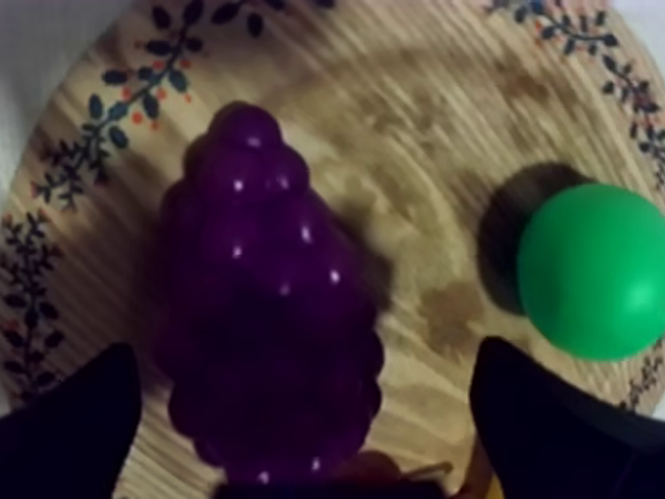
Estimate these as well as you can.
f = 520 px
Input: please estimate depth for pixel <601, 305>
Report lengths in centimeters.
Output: About 15.4 cm
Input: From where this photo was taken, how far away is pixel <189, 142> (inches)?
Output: About 6.2 in
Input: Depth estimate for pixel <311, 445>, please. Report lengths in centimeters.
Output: About 14.6 cm
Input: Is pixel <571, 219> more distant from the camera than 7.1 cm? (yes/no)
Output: Yes
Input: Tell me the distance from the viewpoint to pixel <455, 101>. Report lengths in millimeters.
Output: About 181 mm
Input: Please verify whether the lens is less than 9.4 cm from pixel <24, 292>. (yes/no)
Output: No
